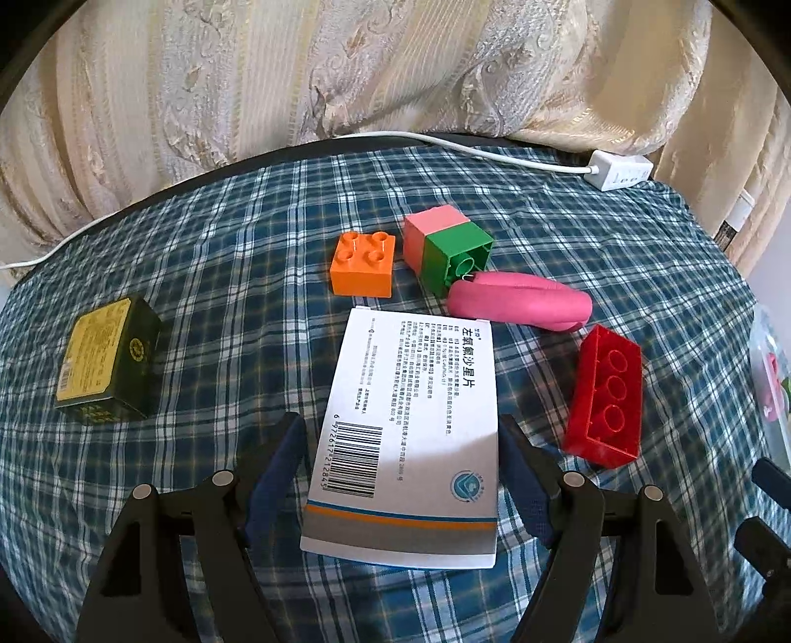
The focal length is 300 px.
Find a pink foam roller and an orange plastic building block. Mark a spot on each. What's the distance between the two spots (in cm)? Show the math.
Pink foam roller: pixel (519, 302), depth ≈ 12.9 cm
Orange plastic building block: pixel (364, 265), depth ≈ 15.1 cm
Offset across the image ≈ 7.5 cm
Depth offset = 15.1 − 12.9 = 2.2 cm
Distance = √(offset across the image² + depth offset²) = √(7.5² + 2.2²) = 7.8 cm
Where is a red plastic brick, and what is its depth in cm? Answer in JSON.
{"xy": [606, 396], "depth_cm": 11.0}
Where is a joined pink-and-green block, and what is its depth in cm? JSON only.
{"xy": [448, 248], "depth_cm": 14.2}
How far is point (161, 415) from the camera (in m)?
0.118
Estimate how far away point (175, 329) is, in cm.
14.8
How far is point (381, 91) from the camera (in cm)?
23.9
